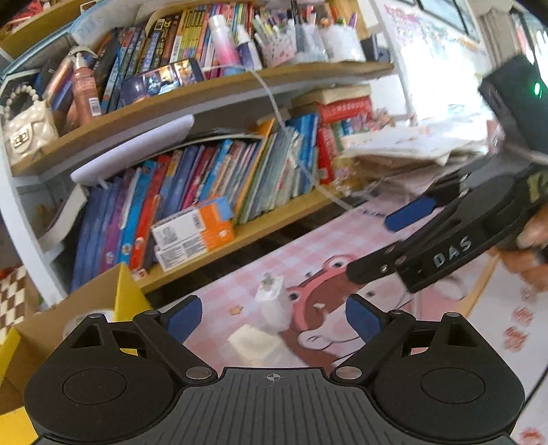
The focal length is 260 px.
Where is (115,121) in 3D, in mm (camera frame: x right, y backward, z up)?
(-260, -328, 187)

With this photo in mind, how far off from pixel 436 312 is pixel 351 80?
26.73 inches

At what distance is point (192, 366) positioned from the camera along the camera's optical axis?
0.062 meters

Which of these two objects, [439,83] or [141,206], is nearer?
[141,206]

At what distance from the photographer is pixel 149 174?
432 millimetres

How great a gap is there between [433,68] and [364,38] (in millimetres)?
1111

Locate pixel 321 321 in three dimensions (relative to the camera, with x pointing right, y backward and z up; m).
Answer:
(0.054, -0.281, -0.099)

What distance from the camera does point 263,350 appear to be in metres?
0.217

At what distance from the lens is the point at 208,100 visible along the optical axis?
1.551 ft

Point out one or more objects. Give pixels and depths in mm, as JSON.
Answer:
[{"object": "block", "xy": [253, 342], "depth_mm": 228}, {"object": "charger", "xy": [274, 303], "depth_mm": 269}]

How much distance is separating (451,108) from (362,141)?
135.5 centimetres

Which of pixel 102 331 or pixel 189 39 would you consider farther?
pixel 189 39

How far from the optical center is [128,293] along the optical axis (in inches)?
9.80

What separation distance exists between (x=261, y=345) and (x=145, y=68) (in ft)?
1.687

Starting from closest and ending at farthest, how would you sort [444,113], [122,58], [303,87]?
[122,58]
[303,87]
[444,113]

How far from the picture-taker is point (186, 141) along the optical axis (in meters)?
0.460

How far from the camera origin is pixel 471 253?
0.095 metres

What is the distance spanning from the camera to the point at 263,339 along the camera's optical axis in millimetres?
230
